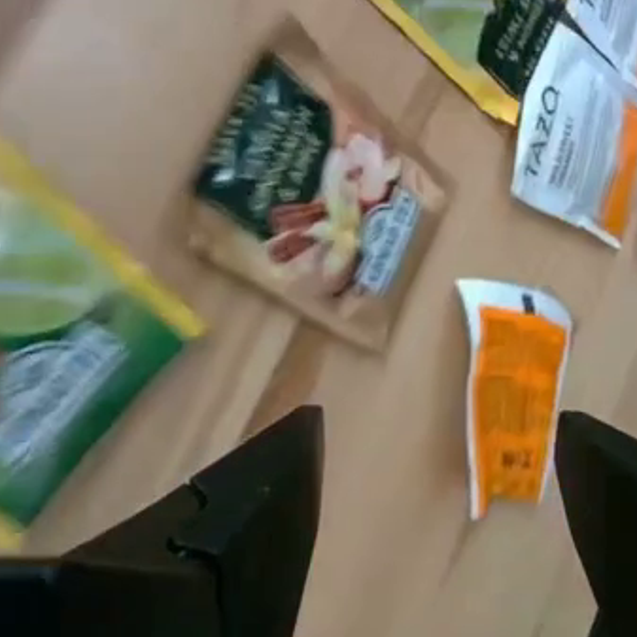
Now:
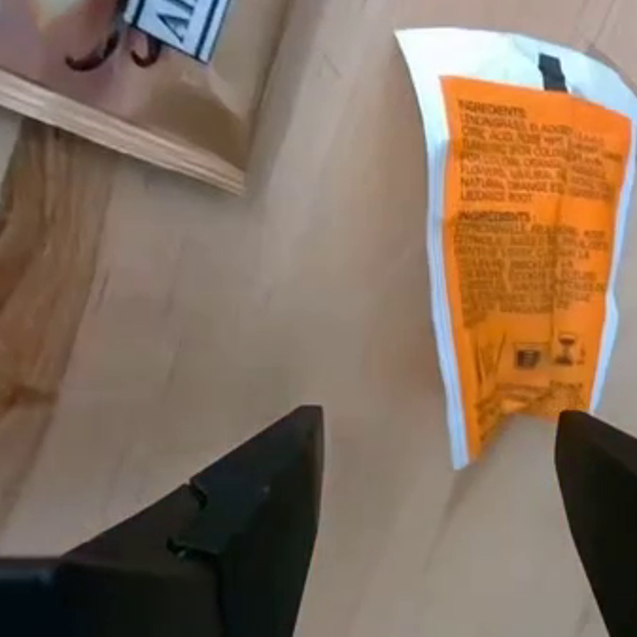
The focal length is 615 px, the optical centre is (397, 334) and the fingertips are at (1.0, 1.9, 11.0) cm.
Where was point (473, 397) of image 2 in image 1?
[482, 476]
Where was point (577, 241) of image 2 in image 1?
[537, 395]
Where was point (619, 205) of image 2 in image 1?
[558, 376]
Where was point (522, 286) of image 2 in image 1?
[509, 417]
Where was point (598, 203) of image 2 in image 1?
[548, 374]
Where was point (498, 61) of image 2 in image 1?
[504, 297]
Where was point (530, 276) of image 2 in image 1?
[513, 412]
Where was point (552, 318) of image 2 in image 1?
[522, 437]
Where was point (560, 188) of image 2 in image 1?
[530, 365]
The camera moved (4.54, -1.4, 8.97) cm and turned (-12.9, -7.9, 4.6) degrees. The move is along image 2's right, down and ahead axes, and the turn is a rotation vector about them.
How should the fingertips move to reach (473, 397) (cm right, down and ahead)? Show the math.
Same point in image 1: (482, 476)
Lens distortion: small
Corrected for the turn = (482, 476) rotated by (12.9, 7.9, -4.6) degrees = (573, 326)
Parallax in x = 573 - 473 = 100 px
Pixels from centre = 573 - 397 = 176 px
Depth = (focal length * move right - pixels from centre * move ahead) / parallax = (615 * 4.54 - 176 * 8.97) / 100 = (2792.1 - 1578.72) / 100 = 1213.38 / 100 = 12.1 cm
Right of the camera = (x - centre x) * depth / focal length = (473 - 397) * 12.1 / 615 = 1.5 cm
Down from the camera = (y - centre y) * depth / focal length = (397 - 334) * 12.1 / 615 = 1.2 cm
Offset = (right, down, depth) - fingertips = (1.5, 1.2, 12.1) - (1.0, 1.9, 11.0) = (0.5, -0.7, 1.1) cm
Between the fingers? maybe
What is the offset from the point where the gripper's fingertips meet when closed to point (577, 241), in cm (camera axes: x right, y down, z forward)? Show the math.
Same point in image 1: (537, 395)
Lens distortion: small
Corrected for the turn = (537, 395) rotated by (12.9, 7.9, -4.6) degrees = (630, 240)
Parallax in x = 630 - 577 = 53 px
Pixels from centre = 630 - 397 = 233 px
Depth = (focal length * move right - pixels from centre * move ahead) / parallax = (615 * 4.54 - 233 * 8.97) / 53 = (2792.1 - 2090.01) / 53 = 702.09 / 53 = 13.2 cm
Right of the camera = (x - centre x) * depth / focal length = (577 - 397) * 13.2 / 615 = 3.9 cm
Down from the camera = (y - centre y) * depth / focal length = (241 - 334) * 13.2 / 615 = -2.0 cm
Offset = (right, down, depth) - fingertips = (3.9, -2.0, 13.2) - (1.0, 1.9, 11.0) = (2.9, -3.9, 2.2) cm
Between the fingers? no
